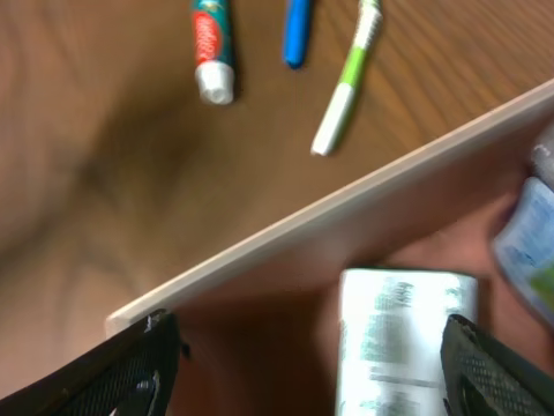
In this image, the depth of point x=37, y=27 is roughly 40 centimetres.
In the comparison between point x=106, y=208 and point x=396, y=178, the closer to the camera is point x=396, y=178.
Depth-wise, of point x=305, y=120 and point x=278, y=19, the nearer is point x=305, y=120.
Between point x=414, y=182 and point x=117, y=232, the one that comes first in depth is point x=414, y=182.
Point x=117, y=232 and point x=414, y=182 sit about 21 centimetres from each other.
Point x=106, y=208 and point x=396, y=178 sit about 22 centimetres from each other.
